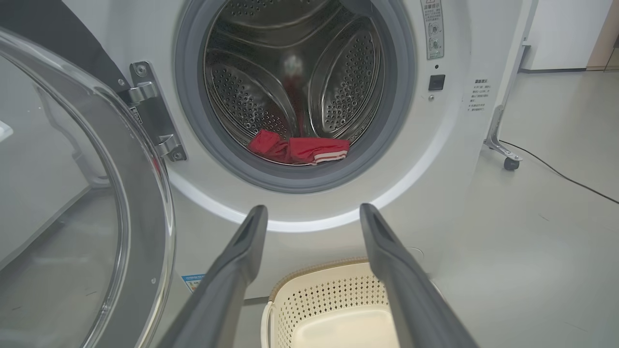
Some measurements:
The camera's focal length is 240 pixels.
[INFO] the spot at x=485, y=57 depth value: 29 cm.
[INFO] distance from camera to the spot at x=214, y=187: 39 cm.
[INFO] est. distance the spot at x=428, y=24 to the spot at x=190, y=273: 58 cm.
